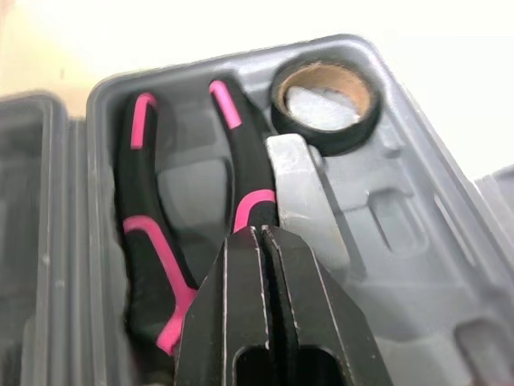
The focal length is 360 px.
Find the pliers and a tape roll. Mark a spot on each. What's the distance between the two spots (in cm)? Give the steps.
Pliers: at (147, 262), depth ≈ 10.6 cm
Tape roll: at (326, 101), depth ≈ 13.5 cm
Offset in the image plane ≈ 8.4 cm
Depth offset = 13.5 − 10.6 = 2.9 cm
Straight-line distance = √(offset in the image plane² + depth offset²) = √(8.4² + 2.9²) = 8.9 cm
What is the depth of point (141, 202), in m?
0.12
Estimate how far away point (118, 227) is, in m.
0.12
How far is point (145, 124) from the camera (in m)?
0.13
